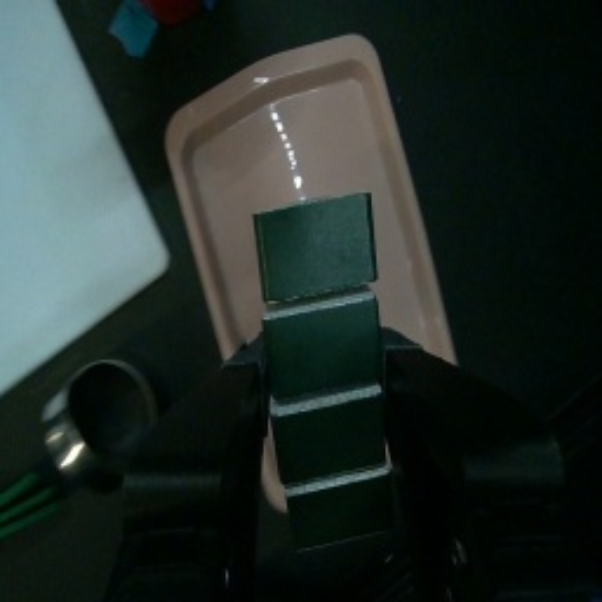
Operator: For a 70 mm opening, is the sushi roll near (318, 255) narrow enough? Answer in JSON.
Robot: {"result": true}
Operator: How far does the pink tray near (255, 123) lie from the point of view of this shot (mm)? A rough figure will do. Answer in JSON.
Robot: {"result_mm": 249}
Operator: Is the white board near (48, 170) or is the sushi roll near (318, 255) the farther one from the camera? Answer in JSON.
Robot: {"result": "white board"}
